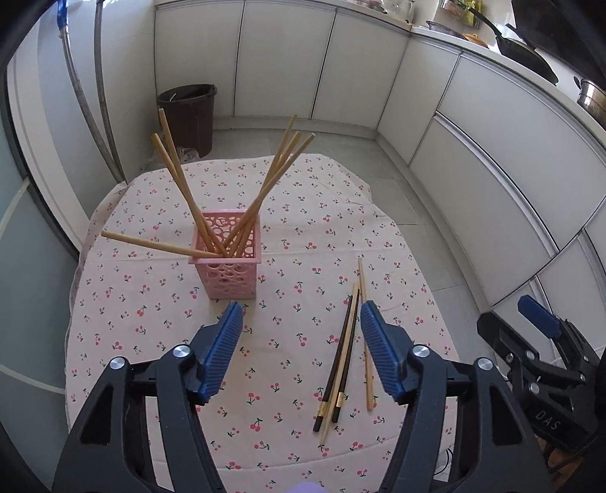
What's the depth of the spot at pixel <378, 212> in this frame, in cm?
about 46.6 centimetres

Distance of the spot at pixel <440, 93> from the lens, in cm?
about 68.8 centimetres

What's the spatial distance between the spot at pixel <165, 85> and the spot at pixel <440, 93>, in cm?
about 123.9 centimetres

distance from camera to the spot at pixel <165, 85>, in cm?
about 76.4 centimetres

